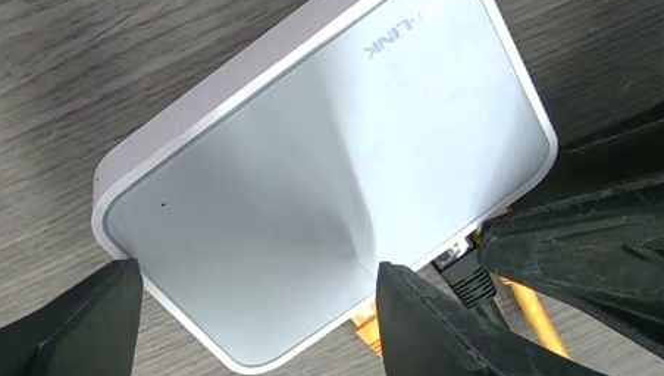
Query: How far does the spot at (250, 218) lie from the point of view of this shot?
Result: 5.8 in
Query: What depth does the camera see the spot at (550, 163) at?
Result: 6.6 in
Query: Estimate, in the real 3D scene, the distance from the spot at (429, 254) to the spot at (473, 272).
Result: 1.0 in
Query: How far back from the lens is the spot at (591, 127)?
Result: 7.8 in
